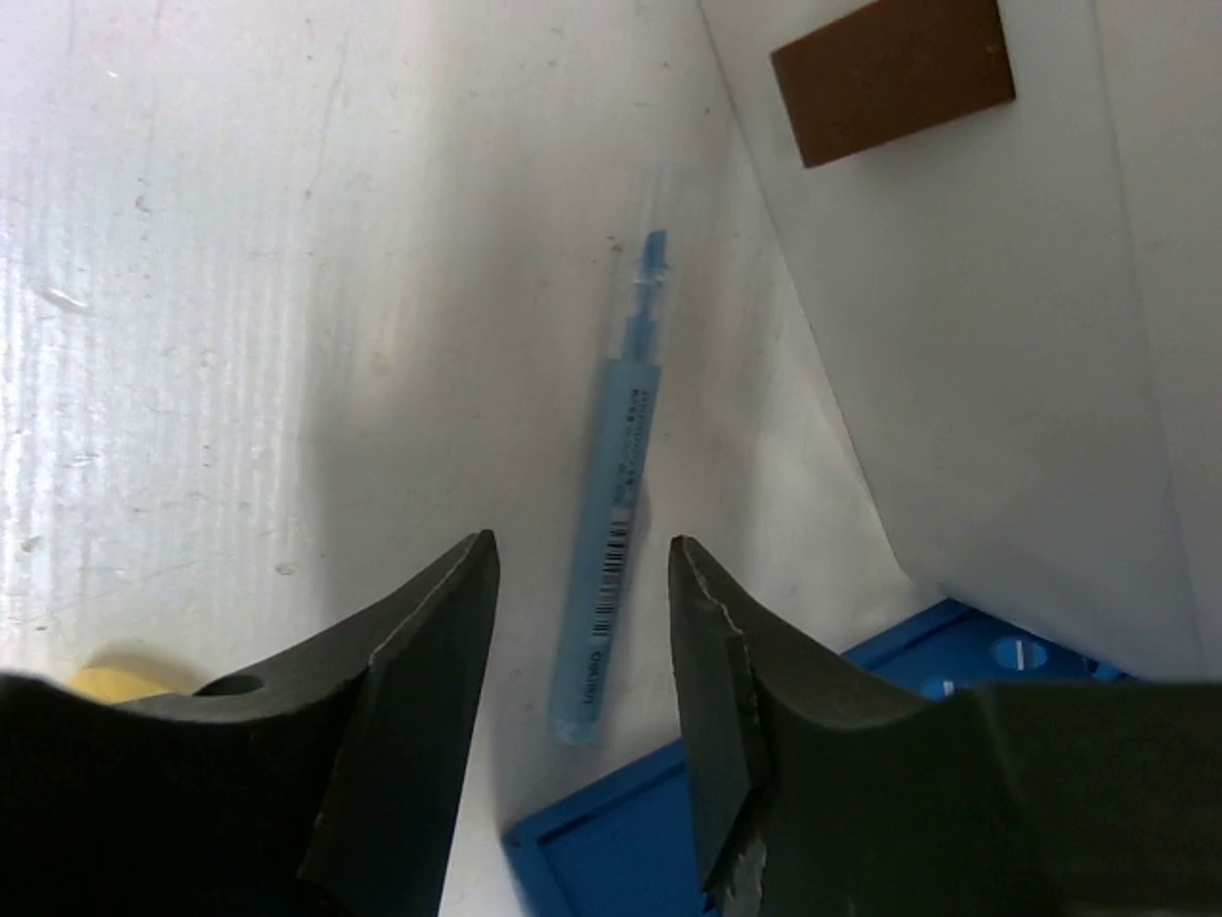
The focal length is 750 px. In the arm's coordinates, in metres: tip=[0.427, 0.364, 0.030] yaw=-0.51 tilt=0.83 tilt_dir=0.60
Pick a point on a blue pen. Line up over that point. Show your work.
Blue pen: at (631, 373)
Where the gripper would land: (569, 546)
Gap right in the picture: about 0.011 m
Gap up in the picture: about 0.035 m
Picture right, in the arm's axes = (cos(yaw), sin(yaw)) = (cos(-0.51), sin(-0.51)) = (0.873, -0.488)
Picture up, in the arm's axes = (-sin(yaw), cos(yaw)) = (0.488, 0.873)
Move = gap right * picture right + gap up * picture up = 0.011 * (0.873, -0.488) + 0.035 * (0.488, 0.873) = (0.027, 0.025) m
New position = tip + move = (0.427, 0.364) + (0.027, 0.025) = (0.454, 0.389) m
Distance to move = sqrt(0.027^2 + 0.025^2) = 0.037 m
Lined up already (within 0.02 m)? 0.037 >= 0.02, so no
